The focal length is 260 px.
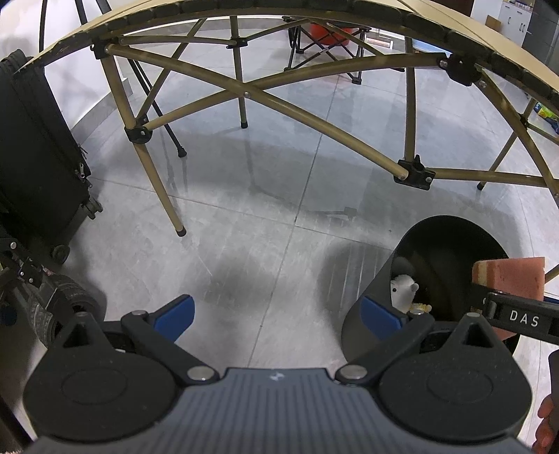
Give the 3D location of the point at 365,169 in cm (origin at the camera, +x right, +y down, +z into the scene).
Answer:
(24.7, -18.3, 70.1)

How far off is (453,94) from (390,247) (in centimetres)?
113.8

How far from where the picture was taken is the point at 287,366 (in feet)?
1.47

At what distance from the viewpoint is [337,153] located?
0.73 metres

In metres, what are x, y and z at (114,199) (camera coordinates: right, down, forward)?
(-0.490, -0.102, 0.663)

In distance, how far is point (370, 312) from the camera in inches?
4.82

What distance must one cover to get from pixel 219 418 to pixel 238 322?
0.47 m

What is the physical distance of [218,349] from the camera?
1.521 ft

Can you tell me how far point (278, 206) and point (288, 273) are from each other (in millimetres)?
174

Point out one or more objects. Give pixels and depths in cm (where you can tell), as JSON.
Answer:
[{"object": "sponge", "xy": [510, 276]}, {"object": "black wheeled suitcase", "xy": [38, 157]}, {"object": "black round trash bin", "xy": [451, 251], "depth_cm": 34.3}]

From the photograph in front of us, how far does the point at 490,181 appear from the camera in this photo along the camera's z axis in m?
0.24

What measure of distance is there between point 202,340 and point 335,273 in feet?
1.01

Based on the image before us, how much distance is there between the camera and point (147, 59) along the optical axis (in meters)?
0.21

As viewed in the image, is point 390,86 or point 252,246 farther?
point 390,86

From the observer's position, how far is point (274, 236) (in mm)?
592

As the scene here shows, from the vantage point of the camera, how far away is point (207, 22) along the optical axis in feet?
4.80

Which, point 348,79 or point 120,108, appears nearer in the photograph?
point 120,108

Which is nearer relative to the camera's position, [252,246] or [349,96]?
[252,246]
